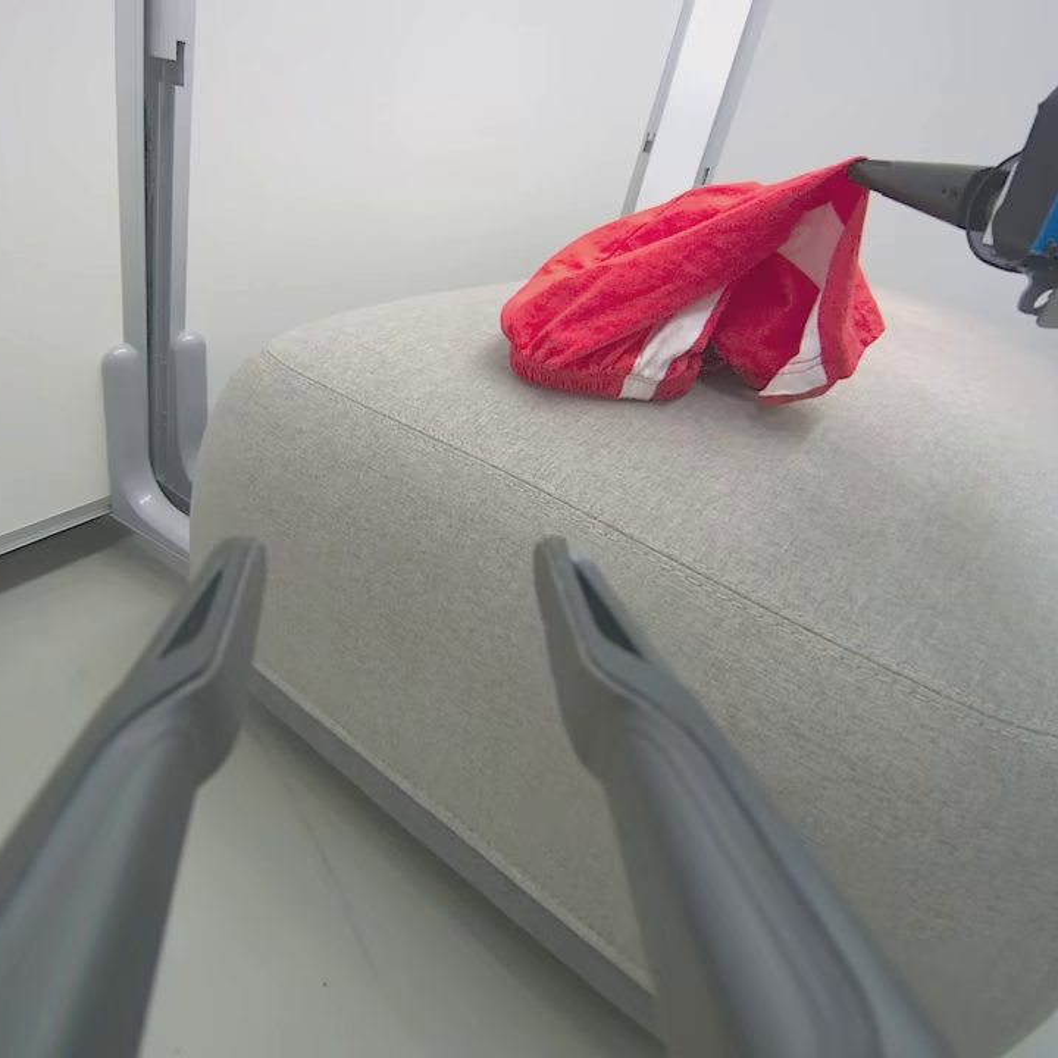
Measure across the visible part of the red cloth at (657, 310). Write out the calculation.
True span: about 18.7 cm
Edges: (507, 337), (860, 274)
Span in the image = sqrt((860 - 507)^2 + (337 - 274)^2) = 359 px
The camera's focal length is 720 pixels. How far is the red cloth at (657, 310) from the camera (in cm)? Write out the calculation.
Depth = focal length * true span / span in the image = 720 * 18.7 / 359 = 37.5 cm
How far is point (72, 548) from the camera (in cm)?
80.2
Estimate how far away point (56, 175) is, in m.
0.57
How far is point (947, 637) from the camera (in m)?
0.29
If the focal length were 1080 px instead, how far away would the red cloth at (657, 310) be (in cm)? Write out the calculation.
Depth = focal length * true span / span in the image = 1080 * 18.7 / 359 = 56.3 cm
